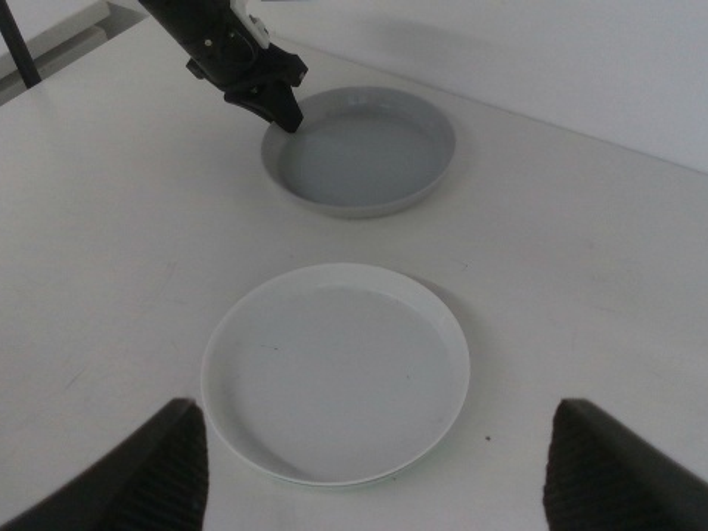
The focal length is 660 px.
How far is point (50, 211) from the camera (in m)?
0.62
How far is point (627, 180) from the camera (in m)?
0.59
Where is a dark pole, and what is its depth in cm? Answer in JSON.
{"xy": [30, 73], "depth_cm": 77.8}
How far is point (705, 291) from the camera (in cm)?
50.3
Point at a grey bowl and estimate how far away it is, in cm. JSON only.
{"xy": [359, 167], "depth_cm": 62.7}
